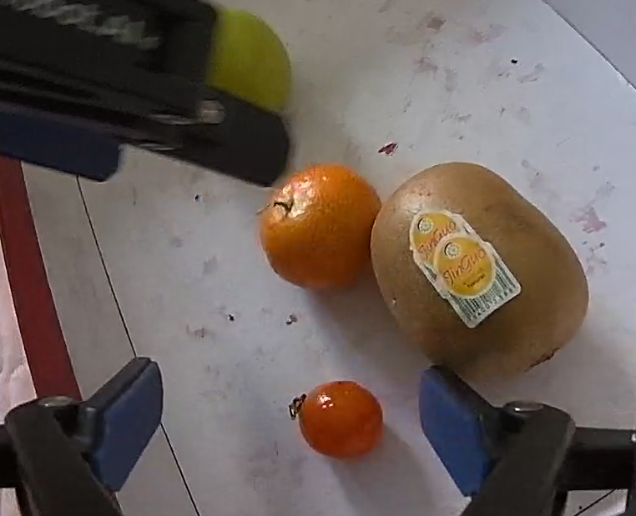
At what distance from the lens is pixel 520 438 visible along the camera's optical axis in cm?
8.5

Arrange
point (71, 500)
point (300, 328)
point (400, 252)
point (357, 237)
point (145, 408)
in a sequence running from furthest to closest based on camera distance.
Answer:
point (300, 328)
point (357, 237)
point (400, 252)
point (145, 408)
point (71, 500)

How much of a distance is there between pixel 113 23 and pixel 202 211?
0.496 ft

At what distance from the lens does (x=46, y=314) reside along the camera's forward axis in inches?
6.97

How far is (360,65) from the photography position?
245 mm

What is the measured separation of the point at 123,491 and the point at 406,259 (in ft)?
0.42

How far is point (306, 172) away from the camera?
19.9 centimetres

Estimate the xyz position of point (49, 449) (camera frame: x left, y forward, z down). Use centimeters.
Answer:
(3.7, 7.8, 2.7)

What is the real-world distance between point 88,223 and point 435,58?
158 mm

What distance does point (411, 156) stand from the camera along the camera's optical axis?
0.22m

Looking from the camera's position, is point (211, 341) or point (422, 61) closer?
point (211, 341)

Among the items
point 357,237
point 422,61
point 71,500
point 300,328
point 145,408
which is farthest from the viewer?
point 422,61

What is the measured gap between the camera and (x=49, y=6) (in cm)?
8.0

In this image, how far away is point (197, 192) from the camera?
0.24 m

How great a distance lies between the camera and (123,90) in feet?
0.31

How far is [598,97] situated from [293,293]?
135 mm

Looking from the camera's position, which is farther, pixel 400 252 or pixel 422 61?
pixel 422 61

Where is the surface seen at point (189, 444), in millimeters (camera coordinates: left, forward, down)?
(43, 204, 64)

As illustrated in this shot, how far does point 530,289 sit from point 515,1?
147mm

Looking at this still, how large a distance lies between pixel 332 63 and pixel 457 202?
111mm

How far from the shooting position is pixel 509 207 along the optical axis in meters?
0.16

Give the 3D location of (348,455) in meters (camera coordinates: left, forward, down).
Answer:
(-0.009, 0.176, 0.058)
